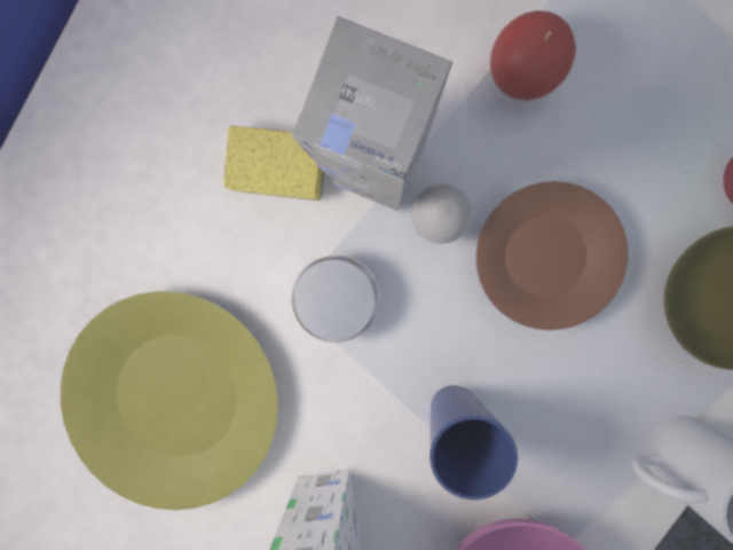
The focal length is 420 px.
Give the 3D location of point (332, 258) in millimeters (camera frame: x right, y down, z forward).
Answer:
(-32, -16, 402)

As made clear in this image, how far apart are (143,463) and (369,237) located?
0.345 m

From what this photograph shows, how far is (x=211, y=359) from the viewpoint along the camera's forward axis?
0.449 metres

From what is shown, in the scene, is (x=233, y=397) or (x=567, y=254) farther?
(x=233, y=397)

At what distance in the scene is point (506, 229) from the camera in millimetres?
415

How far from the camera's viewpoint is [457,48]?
0.417 metres

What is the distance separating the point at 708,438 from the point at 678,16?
394 mm

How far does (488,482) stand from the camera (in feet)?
1.139

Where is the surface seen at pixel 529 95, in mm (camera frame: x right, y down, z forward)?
(146, -160, 376)

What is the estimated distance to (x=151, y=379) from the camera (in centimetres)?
45.4

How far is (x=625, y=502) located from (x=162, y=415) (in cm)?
50.0

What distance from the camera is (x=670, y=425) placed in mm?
417

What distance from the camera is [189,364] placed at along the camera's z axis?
0.451m

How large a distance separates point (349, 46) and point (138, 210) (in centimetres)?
32.5

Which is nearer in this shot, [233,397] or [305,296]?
[305,296]

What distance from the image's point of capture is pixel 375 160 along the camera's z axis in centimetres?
23.0

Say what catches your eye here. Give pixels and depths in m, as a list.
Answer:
- plate [168, 400]: 0.455 m
- box [370, 111]: 0.229 m
- sponge [269, 164]: 0.406 m
- cup [469, 446]: 0.403 m

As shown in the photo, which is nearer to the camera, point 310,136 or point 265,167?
point 310,136
